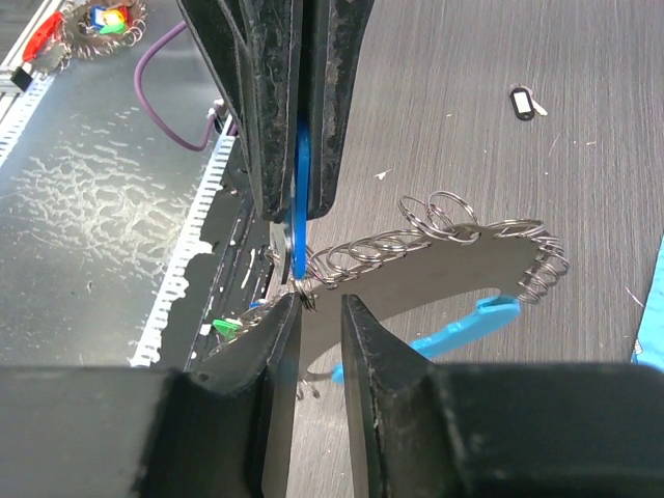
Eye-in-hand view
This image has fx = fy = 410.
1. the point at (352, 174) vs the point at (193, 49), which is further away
The point at (193, 49)
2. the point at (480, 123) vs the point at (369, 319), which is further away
The point at (480, 123)
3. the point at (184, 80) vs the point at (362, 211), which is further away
The point at (184, 80)
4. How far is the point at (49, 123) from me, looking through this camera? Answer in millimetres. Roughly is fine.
629 mm
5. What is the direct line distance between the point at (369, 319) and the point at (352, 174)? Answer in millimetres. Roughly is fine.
412 mm
